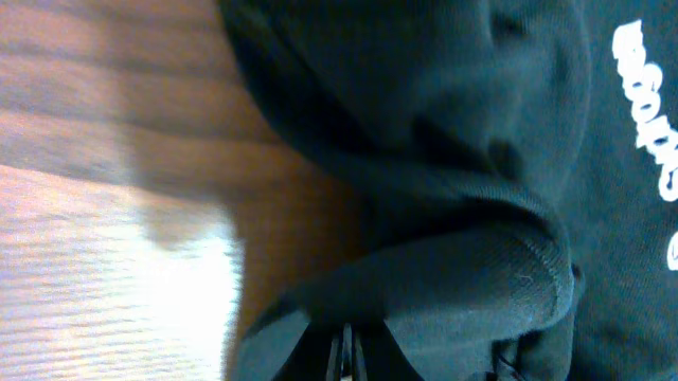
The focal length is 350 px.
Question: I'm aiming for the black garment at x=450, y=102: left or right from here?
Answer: right

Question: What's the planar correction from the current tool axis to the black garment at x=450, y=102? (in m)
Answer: 0.034 metres right and 0.051 metres up

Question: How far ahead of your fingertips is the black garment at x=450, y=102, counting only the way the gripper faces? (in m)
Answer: 0.034 metres

